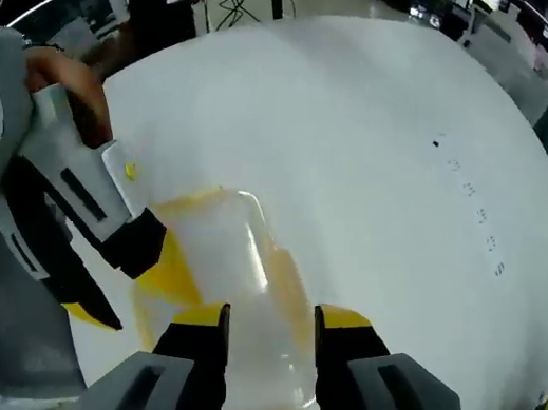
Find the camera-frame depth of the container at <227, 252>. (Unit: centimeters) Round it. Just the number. 22
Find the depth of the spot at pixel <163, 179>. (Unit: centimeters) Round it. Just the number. 26
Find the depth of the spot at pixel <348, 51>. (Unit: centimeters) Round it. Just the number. 37
